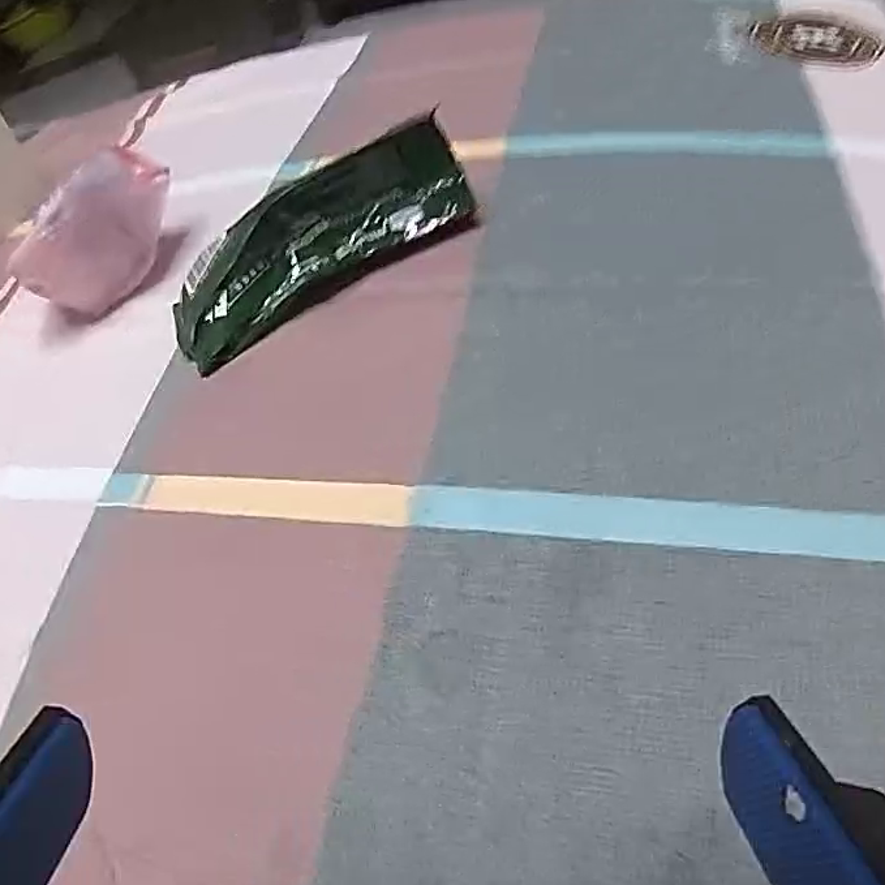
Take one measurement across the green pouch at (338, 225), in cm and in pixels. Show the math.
True size: about 13.5 cm
Edge pixels: (175, 320), (454, 158)
Size in the image = sqrt((454 - 175)^2 + (320 - 158)^2) = 323 px
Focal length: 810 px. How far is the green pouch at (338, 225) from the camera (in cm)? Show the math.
Distance from the camera = focal length * true size / size in the image = 810 * 13.5 / 323 = 33.9 cm
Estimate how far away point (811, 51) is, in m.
0.36
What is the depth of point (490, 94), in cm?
40.0
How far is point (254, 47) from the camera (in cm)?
158.4
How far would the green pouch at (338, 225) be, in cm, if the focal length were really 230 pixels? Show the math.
Distance from the camera = focal length * true size / size in the image = 230 * 13.5 / 323 = 9.6 cm
